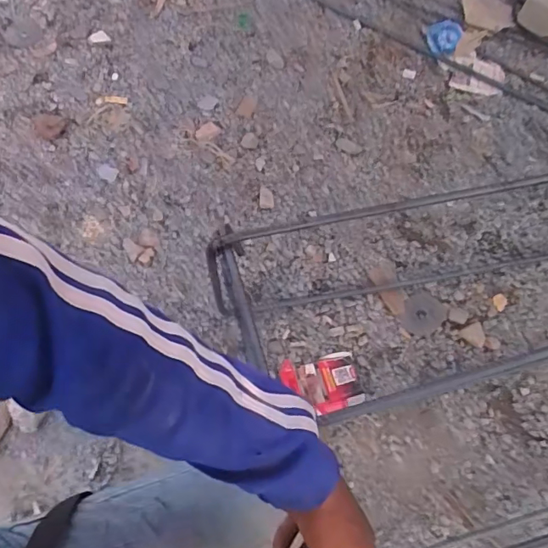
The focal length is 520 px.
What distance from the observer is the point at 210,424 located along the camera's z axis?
0.341 meters

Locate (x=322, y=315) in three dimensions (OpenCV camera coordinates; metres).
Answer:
(0.075, 0.065, 0.798)

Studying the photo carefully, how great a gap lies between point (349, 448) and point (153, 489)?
31.0 cm

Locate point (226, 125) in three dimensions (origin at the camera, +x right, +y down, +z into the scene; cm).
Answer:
(-8.6, -26.7, 93.7)

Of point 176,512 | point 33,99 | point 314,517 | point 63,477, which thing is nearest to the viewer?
point 314,517

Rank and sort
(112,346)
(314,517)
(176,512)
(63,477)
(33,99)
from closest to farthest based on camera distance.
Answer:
(112,346) → (314,517) → (176,512) → (63,477) → (33,99)

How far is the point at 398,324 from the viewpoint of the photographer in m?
0.802

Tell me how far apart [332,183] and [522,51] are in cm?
50.6

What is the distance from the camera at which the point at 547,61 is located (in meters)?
1.026

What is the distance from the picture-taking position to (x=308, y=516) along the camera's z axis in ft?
1.256

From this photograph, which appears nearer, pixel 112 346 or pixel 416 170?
pixel 112 346

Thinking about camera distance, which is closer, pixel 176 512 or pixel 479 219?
pixel 176 512

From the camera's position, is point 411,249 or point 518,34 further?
point 518,34

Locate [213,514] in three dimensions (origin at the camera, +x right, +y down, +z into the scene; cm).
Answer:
(-5.9, 23.5, 50.8)

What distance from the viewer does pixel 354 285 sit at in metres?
0.817

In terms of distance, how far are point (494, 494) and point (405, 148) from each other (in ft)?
1.911

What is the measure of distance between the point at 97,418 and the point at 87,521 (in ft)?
0.671

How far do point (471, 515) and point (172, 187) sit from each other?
2.205 ft

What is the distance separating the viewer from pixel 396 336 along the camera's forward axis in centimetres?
79.5

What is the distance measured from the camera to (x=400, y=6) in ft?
3.569

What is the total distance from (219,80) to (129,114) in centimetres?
18.3

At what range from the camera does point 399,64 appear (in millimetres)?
1013

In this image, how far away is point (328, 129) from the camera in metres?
0.952
